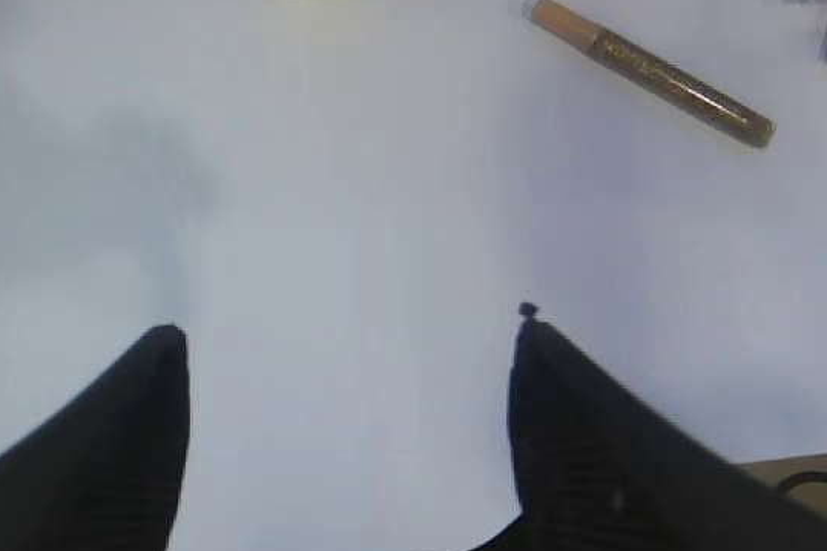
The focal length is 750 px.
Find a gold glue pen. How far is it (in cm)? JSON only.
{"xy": [649, 71], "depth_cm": 36.4}
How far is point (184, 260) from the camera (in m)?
0.346
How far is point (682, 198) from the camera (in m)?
0.369
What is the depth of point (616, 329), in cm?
35.8
